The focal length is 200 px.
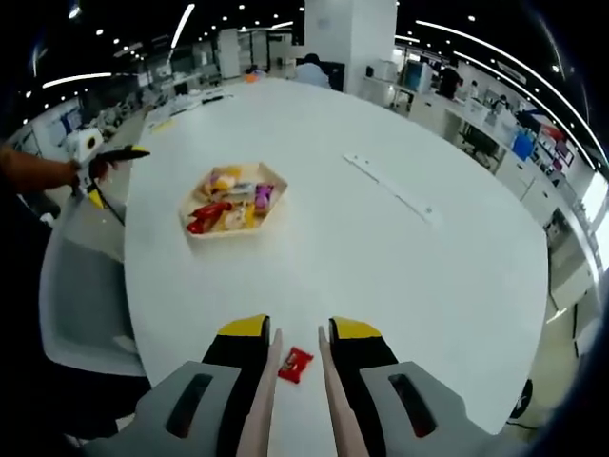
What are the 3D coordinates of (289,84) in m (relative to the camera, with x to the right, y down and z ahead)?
(-0.085, -1.090, 1.225)

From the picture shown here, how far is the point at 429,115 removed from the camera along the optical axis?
1604mm

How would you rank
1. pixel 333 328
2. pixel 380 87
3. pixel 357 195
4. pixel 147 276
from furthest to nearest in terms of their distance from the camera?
1. pixel 380 87
2. pixel 357 195
3. pixel 147 276
4. pixel 333 328

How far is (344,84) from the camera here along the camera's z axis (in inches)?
89.27

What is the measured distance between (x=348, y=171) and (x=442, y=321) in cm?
37.8

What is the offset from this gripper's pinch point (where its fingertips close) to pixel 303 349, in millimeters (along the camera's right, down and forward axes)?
(-9, 97, 96)

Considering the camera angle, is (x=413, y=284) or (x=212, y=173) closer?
(x=413, y=284)

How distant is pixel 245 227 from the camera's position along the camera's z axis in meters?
0.315

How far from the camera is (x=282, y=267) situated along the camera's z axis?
0.991 feet

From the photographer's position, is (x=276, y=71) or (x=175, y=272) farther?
(x=276, y=71)

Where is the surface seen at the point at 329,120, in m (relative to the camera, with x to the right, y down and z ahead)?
(0.110, -0.420, 0.689)

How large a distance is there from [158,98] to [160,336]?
6.103m

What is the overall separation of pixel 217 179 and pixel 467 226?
577 millimetres

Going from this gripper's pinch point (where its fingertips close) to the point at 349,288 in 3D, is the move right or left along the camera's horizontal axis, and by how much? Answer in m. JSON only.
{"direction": "right", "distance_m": 0.059}

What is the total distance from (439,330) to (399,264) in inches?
5.23

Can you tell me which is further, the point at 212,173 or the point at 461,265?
the point at 212,173

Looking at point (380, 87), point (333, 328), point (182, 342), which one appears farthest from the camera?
point (380, 87)

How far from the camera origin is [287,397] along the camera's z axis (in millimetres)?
182

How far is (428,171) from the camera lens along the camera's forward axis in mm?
487

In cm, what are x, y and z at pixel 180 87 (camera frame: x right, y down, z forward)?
(-316.1, -373.9, 357.6)

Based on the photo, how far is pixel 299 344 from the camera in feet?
0.750

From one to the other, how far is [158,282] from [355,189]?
0.426 m

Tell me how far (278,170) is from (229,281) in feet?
0.929

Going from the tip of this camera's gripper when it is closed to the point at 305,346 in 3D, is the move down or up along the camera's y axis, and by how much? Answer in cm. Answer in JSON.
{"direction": "down", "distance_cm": 9.3}

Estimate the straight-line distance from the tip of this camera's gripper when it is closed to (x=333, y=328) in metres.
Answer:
0.037

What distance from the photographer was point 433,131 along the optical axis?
1.686 metres

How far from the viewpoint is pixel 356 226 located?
0.354 metres
